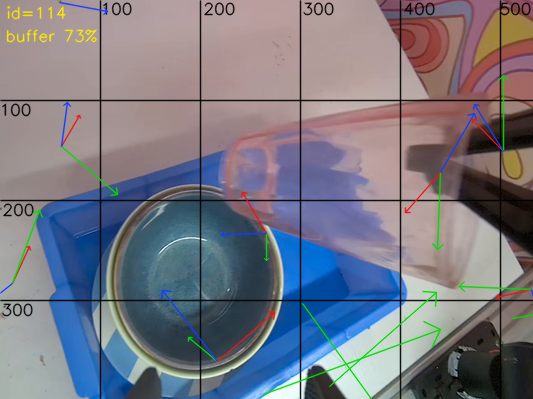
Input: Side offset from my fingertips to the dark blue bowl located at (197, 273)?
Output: left: 36 millimetres
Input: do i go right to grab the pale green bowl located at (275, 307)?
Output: yes
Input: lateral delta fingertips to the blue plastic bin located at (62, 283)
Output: left: 153 millimetres
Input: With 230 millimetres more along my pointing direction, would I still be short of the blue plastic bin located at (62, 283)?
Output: no
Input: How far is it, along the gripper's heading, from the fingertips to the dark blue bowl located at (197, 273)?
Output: approximately 197 millimetres
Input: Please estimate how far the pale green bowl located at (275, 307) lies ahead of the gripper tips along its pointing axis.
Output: approximately 149 millimetres
